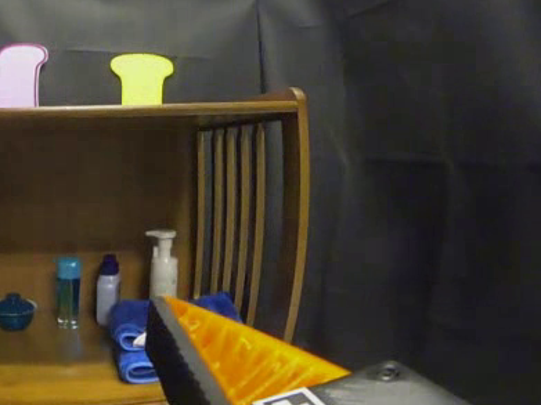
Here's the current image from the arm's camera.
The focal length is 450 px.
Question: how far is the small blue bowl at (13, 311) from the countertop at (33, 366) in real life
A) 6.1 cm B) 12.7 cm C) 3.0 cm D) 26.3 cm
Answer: B)

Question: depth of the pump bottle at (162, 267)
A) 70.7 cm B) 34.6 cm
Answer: A)

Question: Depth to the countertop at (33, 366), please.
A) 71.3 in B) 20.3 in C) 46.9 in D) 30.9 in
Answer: B)

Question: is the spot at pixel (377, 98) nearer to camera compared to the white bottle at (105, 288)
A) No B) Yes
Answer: A)

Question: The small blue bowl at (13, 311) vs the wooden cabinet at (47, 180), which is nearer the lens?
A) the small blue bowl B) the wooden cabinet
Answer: A)

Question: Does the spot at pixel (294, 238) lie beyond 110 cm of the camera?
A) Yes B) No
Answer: B)

